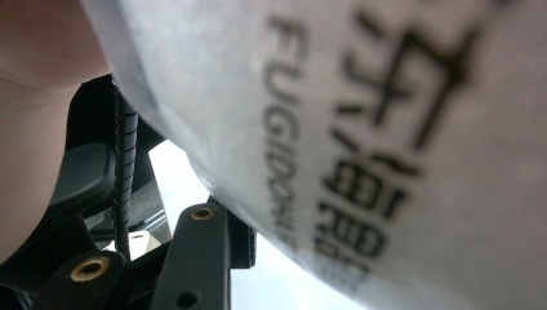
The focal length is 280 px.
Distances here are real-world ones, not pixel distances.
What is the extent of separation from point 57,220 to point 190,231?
0.687 feet

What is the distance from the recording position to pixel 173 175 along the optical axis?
34.8 cm

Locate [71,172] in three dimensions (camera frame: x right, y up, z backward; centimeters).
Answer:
(-17.9, -1.6, -24.8)

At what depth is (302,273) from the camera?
0.213m

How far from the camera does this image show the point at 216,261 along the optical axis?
0.069 m

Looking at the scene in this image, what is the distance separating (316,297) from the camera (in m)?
0.197

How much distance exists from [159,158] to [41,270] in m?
0.174

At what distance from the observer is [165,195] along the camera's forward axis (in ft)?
1.084

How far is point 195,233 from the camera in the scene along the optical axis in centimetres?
7.8

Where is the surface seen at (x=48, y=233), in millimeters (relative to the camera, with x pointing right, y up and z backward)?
(-183, -64, -227)

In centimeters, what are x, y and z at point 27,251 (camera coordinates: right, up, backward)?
(-20.6, -8.1, -23.4)

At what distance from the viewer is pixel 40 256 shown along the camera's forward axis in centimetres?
24.3

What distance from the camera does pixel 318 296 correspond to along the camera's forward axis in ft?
0.649

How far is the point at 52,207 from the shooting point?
0.711ft
